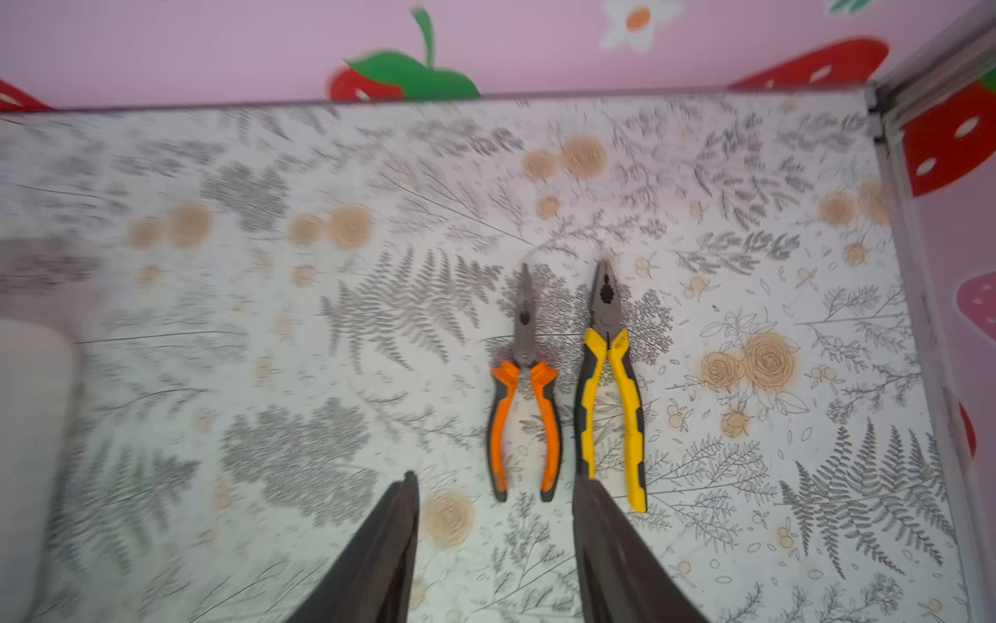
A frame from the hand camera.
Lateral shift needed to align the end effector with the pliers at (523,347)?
0.9 inches right
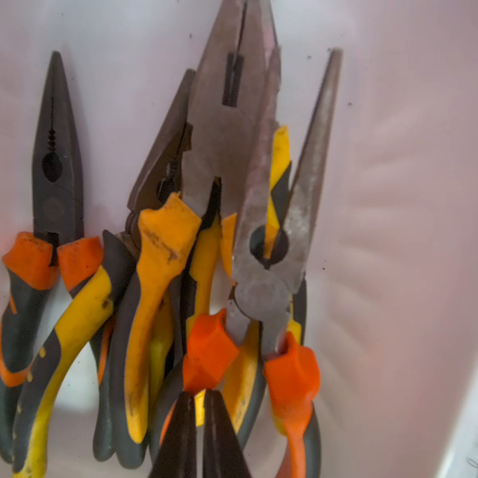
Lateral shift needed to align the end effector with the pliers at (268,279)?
0.7 inches right
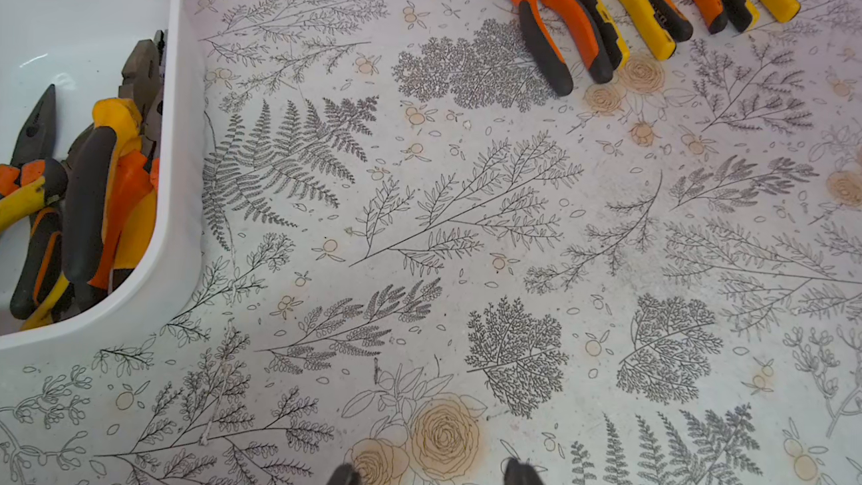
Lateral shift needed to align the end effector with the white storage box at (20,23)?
11.0 inches left
